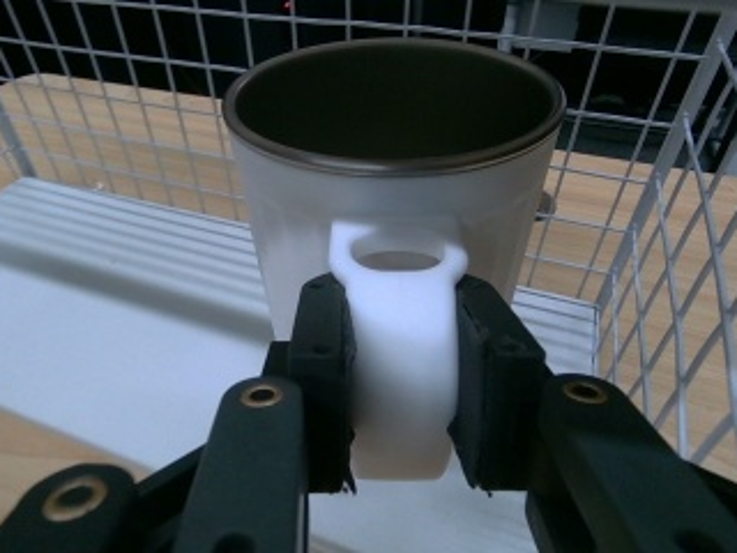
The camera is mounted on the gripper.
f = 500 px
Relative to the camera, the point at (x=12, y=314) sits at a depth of 10.0 in.
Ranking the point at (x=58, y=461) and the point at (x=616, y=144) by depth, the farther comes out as the point at (x=616, y=144).
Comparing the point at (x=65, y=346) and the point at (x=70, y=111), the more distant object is the point at (x=70, y=111).
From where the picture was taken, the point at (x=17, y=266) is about 11.1 in away.
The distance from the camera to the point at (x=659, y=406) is 9.2 in.
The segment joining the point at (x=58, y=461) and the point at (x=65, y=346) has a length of 2.2 in.
